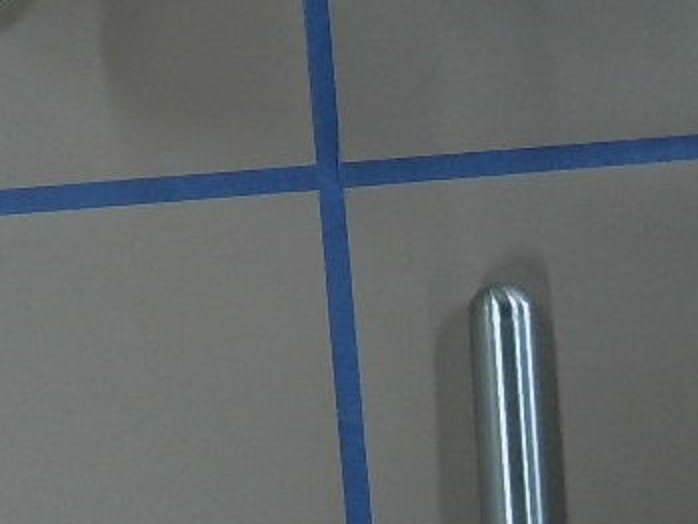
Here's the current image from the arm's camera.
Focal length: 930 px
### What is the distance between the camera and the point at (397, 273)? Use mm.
362 millimeters

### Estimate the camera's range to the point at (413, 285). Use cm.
36.3 centimeters

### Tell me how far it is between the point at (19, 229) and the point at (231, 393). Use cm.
10.2 centimeters

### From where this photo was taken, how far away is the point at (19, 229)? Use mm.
348 millimeters

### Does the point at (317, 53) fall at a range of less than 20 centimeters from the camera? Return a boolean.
False

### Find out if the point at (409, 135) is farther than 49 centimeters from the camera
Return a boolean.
False

